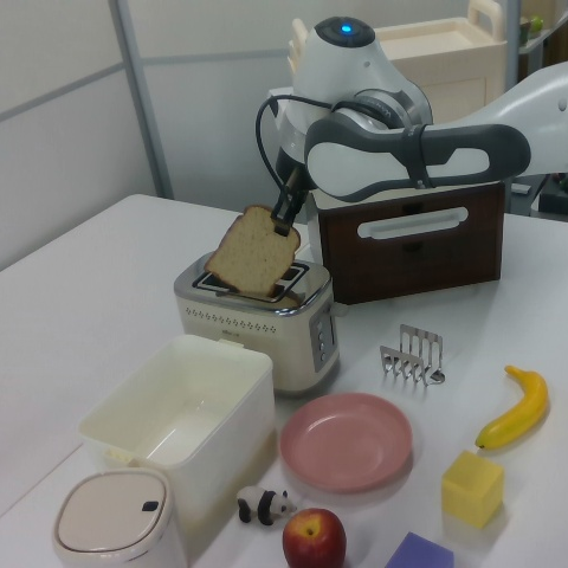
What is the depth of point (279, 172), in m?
0.984
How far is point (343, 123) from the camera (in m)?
0.779
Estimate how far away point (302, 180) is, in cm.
97.2
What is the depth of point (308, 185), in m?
0.980
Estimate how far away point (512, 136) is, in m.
0.693
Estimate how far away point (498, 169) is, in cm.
71.4
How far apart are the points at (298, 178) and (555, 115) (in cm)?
38.5
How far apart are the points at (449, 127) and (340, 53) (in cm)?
17.1
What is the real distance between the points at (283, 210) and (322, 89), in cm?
20.8
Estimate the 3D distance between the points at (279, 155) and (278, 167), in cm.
1.8
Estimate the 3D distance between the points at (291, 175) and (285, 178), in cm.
1.2
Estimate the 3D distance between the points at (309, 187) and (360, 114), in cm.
20.7
